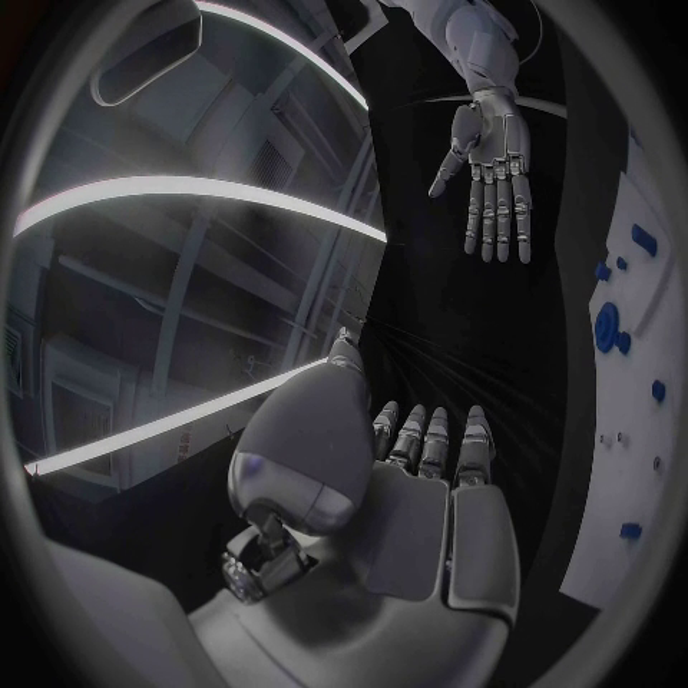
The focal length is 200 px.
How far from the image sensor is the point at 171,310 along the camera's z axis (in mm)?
1377

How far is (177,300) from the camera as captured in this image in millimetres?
1402
